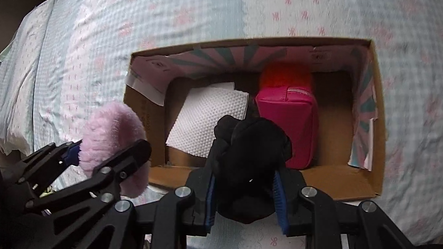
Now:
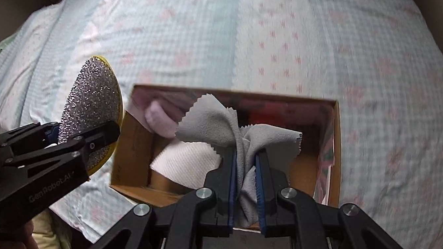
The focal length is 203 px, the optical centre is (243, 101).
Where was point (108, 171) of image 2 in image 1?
hidden
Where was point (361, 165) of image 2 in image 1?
[398, 115]
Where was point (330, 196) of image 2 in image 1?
[375, 154]
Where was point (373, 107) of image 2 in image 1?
[404, 49]
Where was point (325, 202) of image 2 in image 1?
[367, 164]
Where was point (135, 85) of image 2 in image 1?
[133, 54]
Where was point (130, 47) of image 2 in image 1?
[126, 17]
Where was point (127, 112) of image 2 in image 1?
[129, 87]
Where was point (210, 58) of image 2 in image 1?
[216, 10]
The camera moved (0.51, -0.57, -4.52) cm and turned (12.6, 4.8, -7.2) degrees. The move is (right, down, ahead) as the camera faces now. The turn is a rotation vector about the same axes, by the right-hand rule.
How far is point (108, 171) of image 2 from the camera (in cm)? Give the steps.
Match in image 1: hidden, so can't triangulate
Depth ≈ 33.8 cm
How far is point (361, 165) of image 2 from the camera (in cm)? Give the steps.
Match in image 1: (398, 115)
Lens distortion: too large to triangulate
Depth ≈ 28.6 cm
